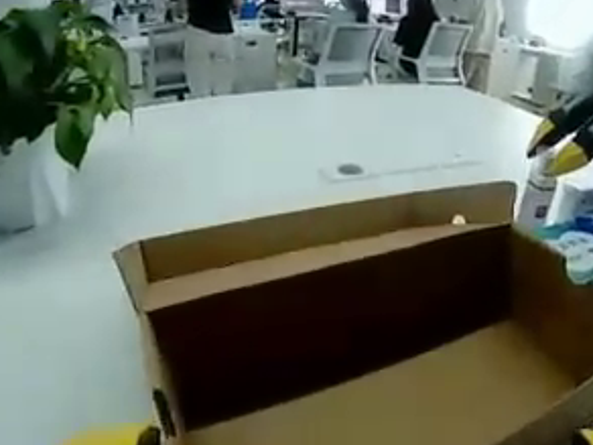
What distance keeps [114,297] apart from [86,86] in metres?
0.285

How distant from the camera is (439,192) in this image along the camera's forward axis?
0.426 meters

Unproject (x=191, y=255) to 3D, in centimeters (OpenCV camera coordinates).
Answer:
(-9.9, 3.0, 39.7)

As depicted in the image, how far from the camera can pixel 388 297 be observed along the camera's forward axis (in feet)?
0.997

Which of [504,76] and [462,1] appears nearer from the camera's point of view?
[504,76]

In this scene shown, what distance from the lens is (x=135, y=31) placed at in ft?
14.541

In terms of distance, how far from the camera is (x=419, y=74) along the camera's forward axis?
2958 millimetres

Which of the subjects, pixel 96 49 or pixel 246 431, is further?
pixel 96 49

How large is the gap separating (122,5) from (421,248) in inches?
249.36

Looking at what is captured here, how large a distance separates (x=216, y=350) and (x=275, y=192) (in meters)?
0.342

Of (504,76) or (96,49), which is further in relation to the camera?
(504,76)

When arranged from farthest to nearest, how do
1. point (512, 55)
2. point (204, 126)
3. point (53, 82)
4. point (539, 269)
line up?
point (512, 55), point (204, 126), point (53, 82), point (539, 269)

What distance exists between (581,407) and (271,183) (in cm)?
48.5

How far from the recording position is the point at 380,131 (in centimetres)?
82.1

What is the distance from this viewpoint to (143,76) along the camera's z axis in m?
3.046

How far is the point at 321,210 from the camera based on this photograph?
44.0 cm

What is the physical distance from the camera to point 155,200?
0.572 m

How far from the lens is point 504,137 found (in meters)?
0.826

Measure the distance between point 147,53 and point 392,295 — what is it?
309.9 cm

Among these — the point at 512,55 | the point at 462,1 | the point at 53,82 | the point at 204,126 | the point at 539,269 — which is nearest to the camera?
the point at 539,269

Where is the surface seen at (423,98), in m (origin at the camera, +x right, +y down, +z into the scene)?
(0.335, -0.339, 1.091)

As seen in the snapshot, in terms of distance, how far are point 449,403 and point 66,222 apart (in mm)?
512

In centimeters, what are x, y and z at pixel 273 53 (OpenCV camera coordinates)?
(-20.0, -122.2, 296.0)
